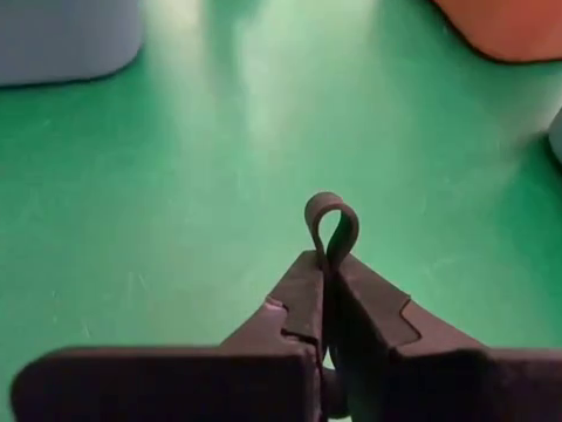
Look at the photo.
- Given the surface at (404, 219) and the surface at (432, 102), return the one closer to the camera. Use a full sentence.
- Of the surface at (404, 219) and the surface at (432, 102), the shallower in depth is the surface at (404, 219).
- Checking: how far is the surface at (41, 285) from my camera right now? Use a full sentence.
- The surface at (41, 285) lies at roughly 20.9 centimeters from the camera.
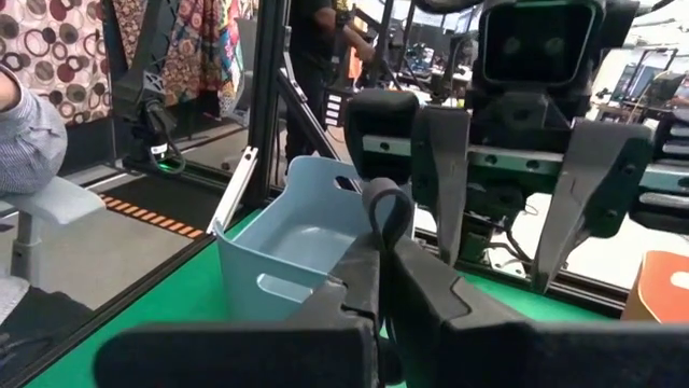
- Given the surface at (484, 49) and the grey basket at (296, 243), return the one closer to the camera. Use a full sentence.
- Of the surface at (484, 49) and the grey basket at (296, 243), the shallower in depth is the surface at (484, 49).
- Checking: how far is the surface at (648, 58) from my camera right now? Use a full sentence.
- The surface at (648, 58) lies at roughly 386.2 centimeters from the camera.
